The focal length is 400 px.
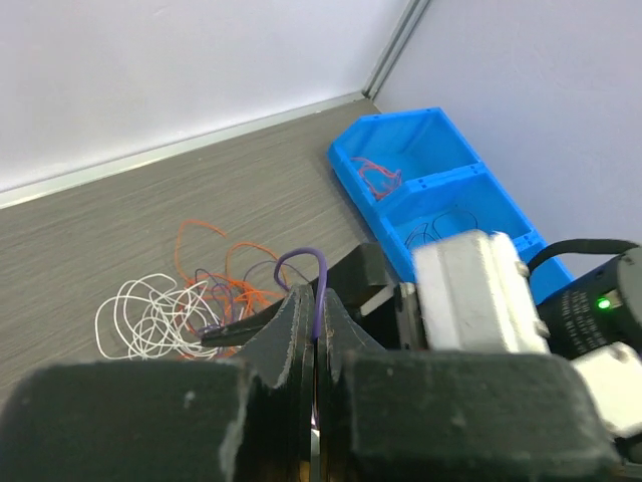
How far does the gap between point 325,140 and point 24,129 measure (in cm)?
47.6

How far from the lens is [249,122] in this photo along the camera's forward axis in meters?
0.73

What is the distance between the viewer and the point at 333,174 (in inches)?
28.62

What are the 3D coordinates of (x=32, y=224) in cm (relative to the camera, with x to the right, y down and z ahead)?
(-36.7, -2.4, 49.4)

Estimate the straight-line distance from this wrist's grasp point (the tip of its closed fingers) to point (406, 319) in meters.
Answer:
0.05

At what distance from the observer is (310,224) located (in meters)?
0.65

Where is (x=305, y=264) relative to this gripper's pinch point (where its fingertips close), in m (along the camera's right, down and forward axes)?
(-0.022, 0.015, 0.456)

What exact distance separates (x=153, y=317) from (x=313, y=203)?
314mm

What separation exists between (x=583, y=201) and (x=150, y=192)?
733mm

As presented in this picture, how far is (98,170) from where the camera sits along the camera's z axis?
0.56 m

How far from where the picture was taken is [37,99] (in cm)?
45.0

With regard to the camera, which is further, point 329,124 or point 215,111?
point 329,124

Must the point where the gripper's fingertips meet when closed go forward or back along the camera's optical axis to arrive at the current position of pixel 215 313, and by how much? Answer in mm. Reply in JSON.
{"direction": "forward", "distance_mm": 368}

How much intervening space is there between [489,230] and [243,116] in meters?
0.50

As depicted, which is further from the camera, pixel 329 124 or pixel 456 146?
pixel 329 124

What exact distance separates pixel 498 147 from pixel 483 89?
0.375 ft

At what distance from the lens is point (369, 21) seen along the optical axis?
28.80 inches

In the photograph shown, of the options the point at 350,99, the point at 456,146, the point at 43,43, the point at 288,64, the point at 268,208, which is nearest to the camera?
the point at 43,43

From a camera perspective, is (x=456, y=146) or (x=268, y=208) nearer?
(x=268, y=208)

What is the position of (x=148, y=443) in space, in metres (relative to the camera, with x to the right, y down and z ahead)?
(-0.013, 0.015, 0.030)

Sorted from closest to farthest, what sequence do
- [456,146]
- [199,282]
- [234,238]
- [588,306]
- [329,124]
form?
[588,306]
[199,282]
[234,238]
[456,146]
[329,124]

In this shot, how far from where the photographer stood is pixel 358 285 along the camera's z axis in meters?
0.18

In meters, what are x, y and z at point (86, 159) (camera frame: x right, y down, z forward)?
(-0.341, -0.121, 0.565)

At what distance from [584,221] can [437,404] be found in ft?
2.73

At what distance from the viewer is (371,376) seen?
33mm

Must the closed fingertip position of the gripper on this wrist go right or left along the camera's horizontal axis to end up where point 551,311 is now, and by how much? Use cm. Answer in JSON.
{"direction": "right", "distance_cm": 10.9}

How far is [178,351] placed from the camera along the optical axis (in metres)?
0.48
